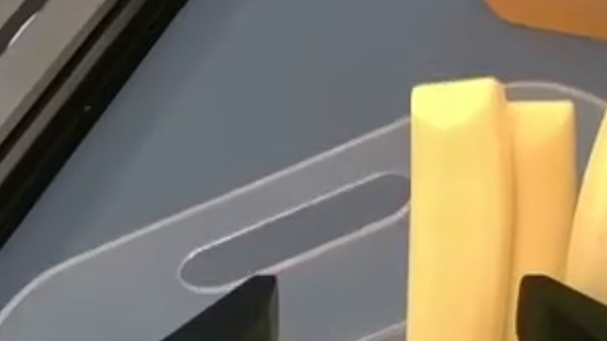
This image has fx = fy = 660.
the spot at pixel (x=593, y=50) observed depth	23.2 cm
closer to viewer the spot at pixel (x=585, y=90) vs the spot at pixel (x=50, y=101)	the spot at pixel (x=585, y=90)
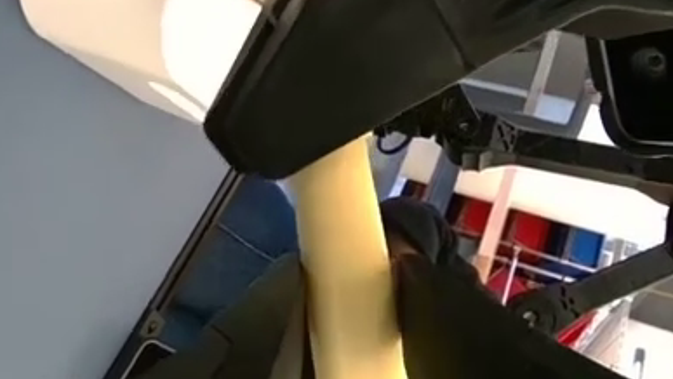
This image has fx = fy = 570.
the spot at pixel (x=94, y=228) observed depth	30.3 cm
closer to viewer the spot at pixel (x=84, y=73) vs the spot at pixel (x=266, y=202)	the spot at pixel (x=84, y=73)
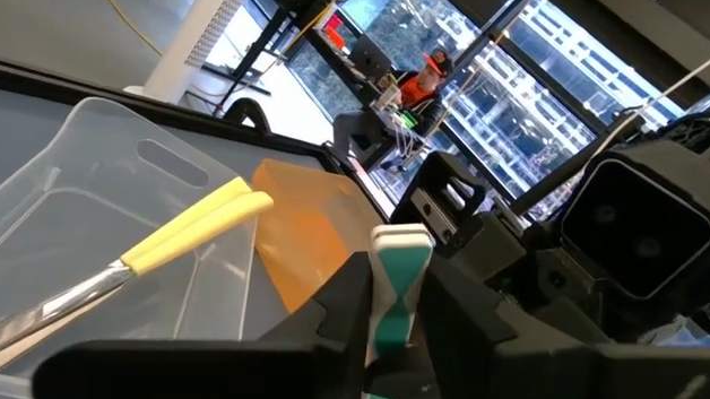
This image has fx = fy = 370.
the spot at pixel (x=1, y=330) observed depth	19.5 cm
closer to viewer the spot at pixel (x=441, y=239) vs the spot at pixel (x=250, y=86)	the spot at pixel (x=441, y=239)
